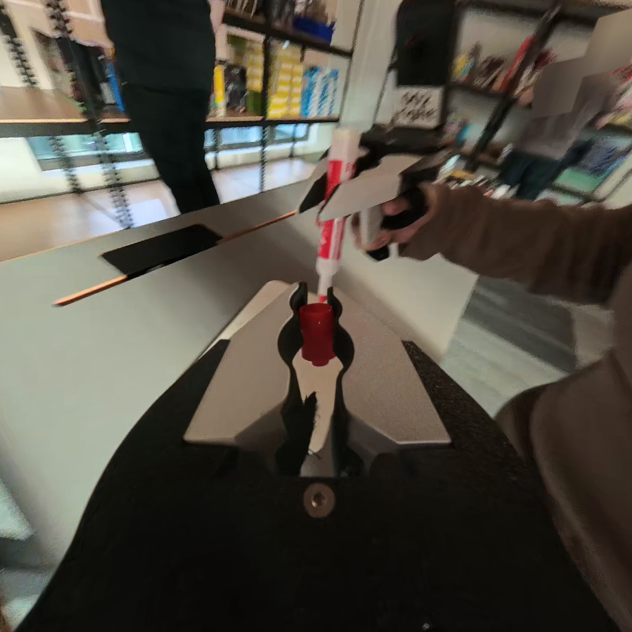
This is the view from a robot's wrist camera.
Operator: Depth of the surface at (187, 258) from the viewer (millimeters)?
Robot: 613mm
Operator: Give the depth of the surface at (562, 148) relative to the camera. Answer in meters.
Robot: 2.098m
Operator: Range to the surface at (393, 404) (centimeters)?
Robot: 7.2cm
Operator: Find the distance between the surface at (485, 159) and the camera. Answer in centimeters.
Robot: 277.6cm
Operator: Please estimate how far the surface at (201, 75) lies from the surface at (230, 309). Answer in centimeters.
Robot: 118.9cm
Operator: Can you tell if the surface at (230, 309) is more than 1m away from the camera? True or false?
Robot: false
